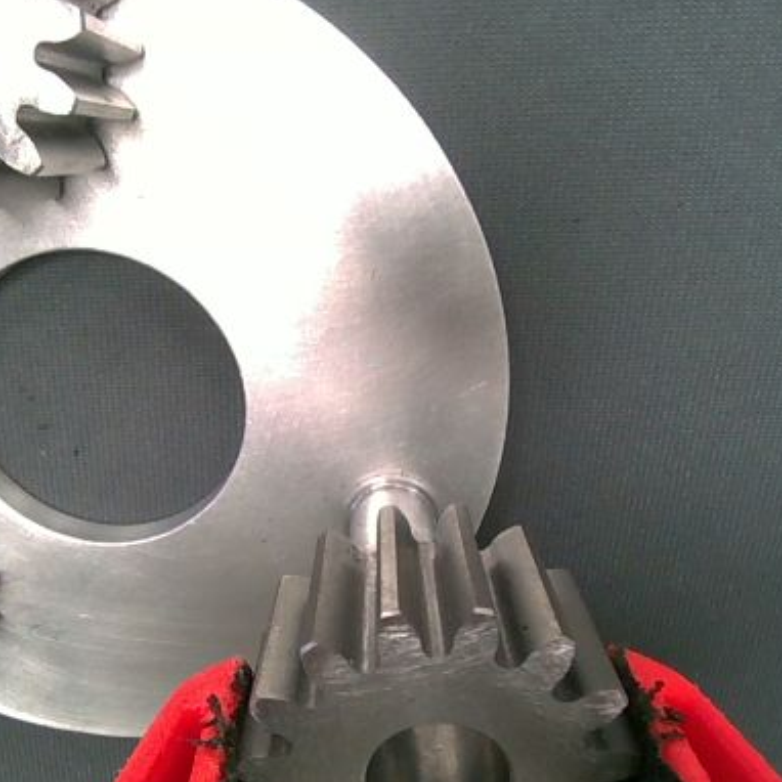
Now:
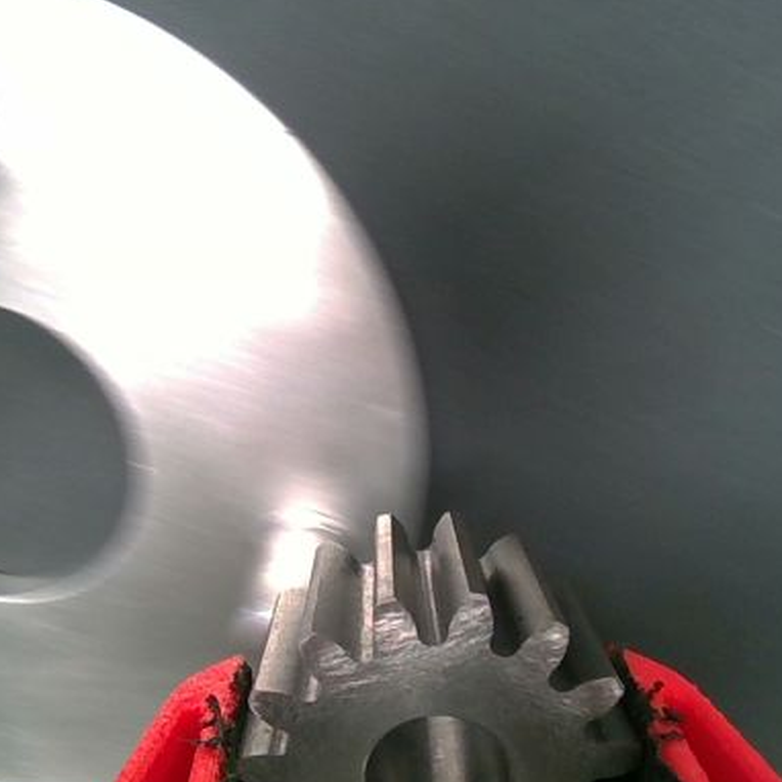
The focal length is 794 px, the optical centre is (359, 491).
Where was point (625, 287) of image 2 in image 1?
[700, 286]
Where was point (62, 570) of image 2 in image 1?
[150, 517]
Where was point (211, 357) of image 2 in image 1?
[324, 320]
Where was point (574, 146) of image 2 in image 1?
[669, 155]
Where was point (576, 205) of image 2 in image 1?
[665, 209]
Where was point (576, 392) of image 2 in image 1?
[647, 379]
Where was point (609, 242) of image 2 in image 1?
[690, 244]
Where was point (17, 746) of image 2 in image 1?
[82, 690]
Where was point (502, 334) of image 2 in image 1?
[587, 321]
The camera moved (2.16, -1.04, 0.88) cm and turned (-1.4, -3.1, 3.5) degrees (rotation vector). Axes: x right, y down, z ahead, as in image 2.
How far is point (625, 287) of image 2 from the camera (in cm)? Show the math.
In image 1: (700, 286)
Lens distortion: small
Without the rotation = (700, 286) rotated by (1.4, 3.1, -3.5) degrees = (740, 237)
Parallax in x = 740 − 625 = 115 px
Pixels from centre = 740 − 359 = 381 px
Depth = (focal length × move right − pixels from centre × move ahead) / parallax = (794 × 2.16 − 381 × 0.88) / 115 = (1715.04 − 335.28) / 115 = 1379.76 / 115 = 12.0 cm
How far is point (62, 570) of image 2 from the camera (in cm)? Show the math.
In image 1: (150, 517)
Lens distortion: small
Without the rotation = (150, 517) rotated by (1.4, 3.1, -3.5) degrees = (197, 509)
Parallax in x = 197 − 62 = 135 px
Pixels from centre = 197 − 359 = -162 px
Depth = (focal length × move right − pixels from centre × move ahead) / parallax = (794 × 2.16 − (-162) × 0.88) / 135 = (1715.04 − (-142.56)) / 135 = 1857.6 / 135 = 13.8 cm
